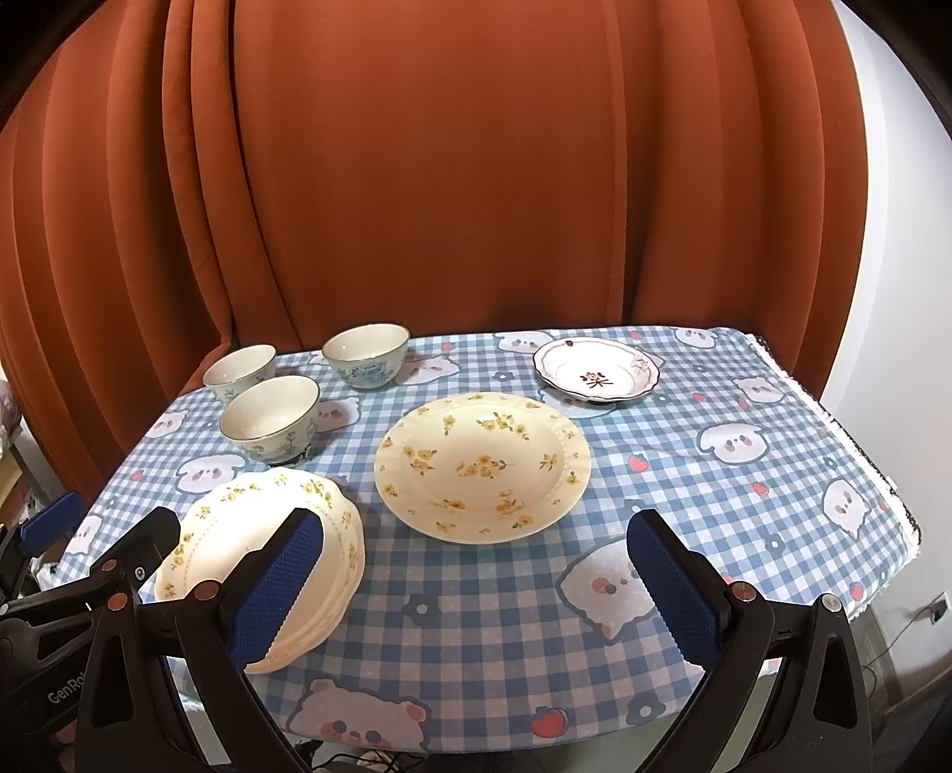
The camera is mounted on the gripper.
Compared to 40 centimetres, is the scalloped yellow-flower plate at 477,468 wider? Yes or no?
No
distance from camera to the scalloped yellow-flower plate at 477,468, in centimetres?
About 37.3 centimetres
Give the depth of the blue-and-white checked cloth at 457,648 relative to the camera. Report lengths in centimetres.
About 22.6 centimetres
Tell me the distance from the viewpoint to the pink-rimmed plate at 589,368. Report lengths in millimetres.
About 527 millimetres
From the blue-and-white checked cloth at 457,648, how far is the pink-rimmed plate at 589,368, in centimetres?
About 42.4 centimetres
